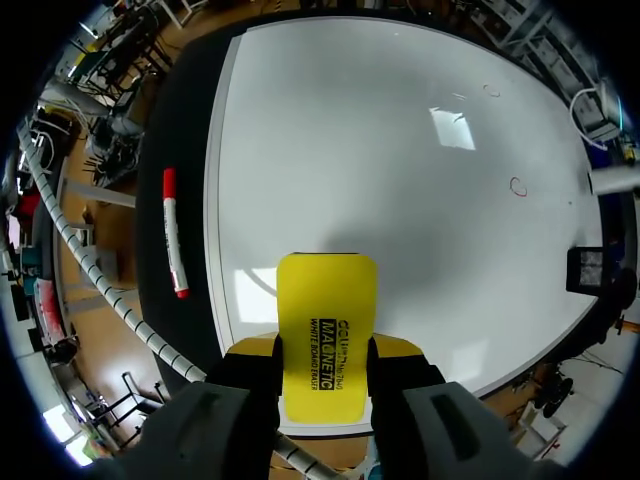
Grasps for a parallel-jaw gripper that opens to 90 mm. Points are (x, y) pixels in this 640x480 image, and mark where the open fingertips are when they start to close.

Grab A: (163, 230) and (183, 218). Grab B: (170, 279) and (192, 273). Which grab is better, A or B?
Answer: A

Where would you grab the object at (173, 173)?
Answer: [[163, 234], [185, 226]]

